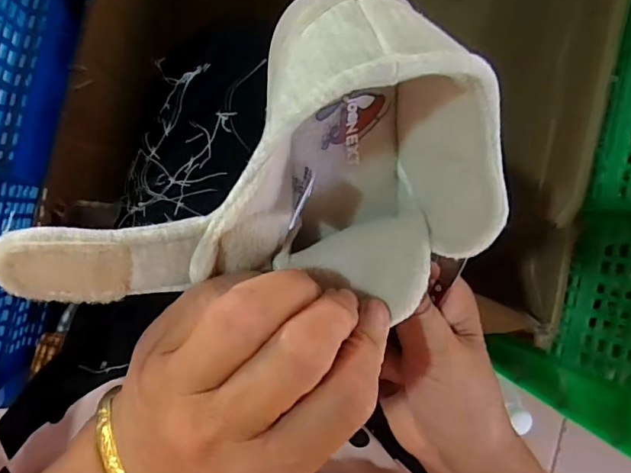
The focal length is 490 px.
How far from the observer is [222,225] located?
6.06 inches

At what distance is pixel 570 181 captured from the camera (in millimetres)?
515

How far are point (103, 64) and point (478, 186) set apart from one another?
39.5cm

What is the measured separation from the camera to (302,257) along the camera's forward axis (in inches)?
7.40

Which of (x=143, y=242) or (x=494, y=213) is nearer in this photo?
(x=143, y=242)

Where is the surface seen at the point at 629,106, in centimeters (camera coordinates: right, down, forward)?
(29.6, -12.4, 49.8)

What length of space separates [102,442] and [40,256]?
0.310 ft

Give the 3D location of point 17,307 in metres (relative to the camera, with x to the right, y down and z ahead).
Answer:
(-0.287, 0.068, 0.445)

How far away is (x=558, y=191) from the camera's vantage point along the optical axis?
525 millimetres

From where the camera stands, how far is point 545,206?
53.3 centimetres

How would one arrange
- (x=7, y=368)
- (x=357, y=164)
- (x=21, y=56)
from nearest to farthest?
(x=357, y=164) → (x=21, y=56) → (x=7, y=368)

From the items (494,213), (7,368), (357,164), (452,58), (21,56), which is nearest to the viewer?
(452,58)

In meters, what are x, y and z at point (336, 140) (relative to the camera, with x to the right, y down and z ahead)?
(0.007, -0.037, 0.192)

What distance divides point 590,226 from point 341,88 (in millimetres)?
454

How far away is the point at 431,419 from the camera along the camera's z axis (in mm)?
244

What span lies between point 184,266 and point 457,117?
106mm

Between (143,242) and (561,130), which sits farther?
(561,130)

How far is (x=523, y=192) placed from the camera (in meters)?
0.569

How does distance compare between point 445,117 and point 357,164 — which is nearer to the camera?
point 445,117

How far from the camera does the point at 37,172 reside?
399 mm

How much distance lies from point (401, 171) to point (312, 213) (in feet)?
0.138

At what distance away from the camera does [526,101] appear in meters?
0.603

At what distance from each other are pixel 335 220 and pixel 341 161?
2.8 cm
